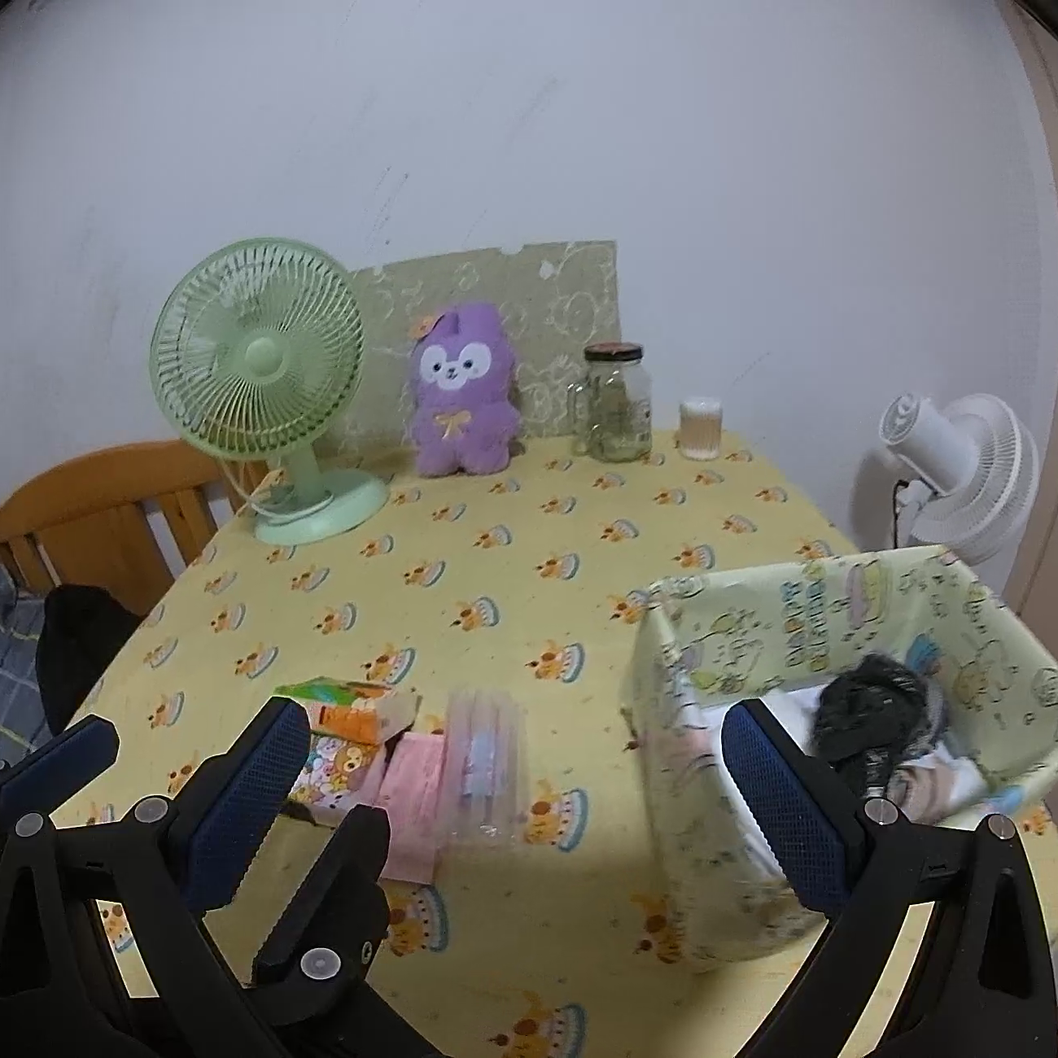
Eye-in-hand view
Operator: If the lens is focused on the green desk fan, should I tell the photographer to turn the focus farther or nearer to sharpen the purple plush toy?
Robot: Farther
Operator: Measuring sideways from the green desk fan, which edge of the frame, left or right, could a ruler reach only in the longest distance?
Robot: Right
Operator: If this photo were placed immediately to the left of another photo, would the green desk fan be closer to the join than to this photo's outer edge?
Robot: No
Operator: When painting this scene from back to front, would the green desk fan be painted after the purple plush toy?
Robot: Yes
